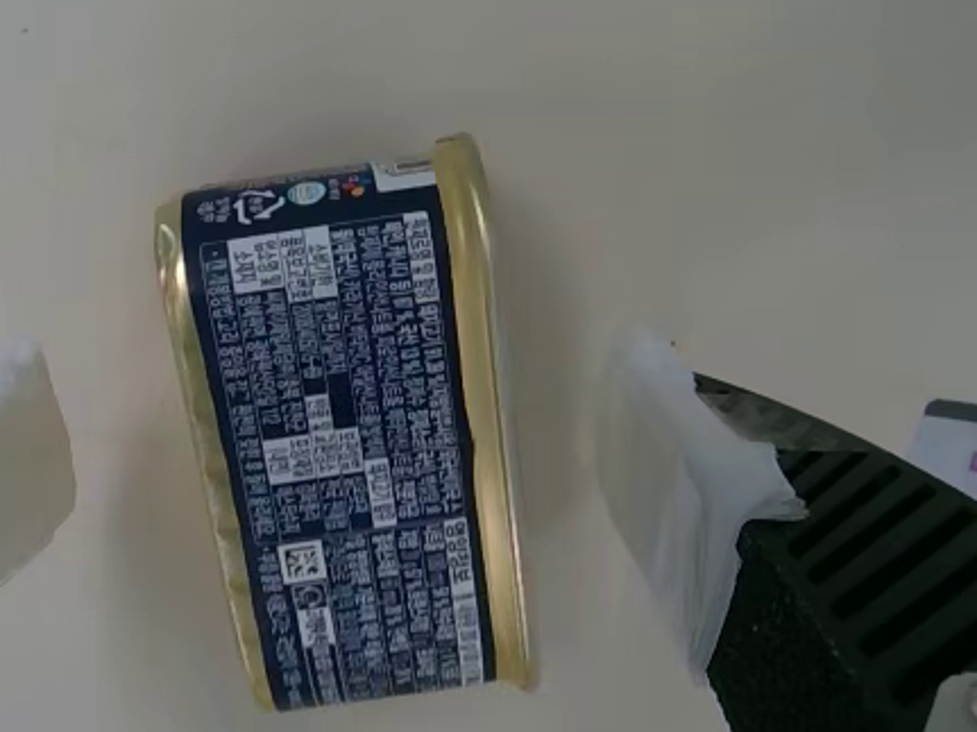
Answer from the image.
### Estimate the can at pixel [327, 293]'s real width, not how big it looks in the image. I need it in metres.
0.048 m

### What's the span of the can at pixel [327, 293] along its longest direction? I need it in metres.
0.088 m

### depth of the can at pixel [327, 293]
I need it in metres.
0.134 m

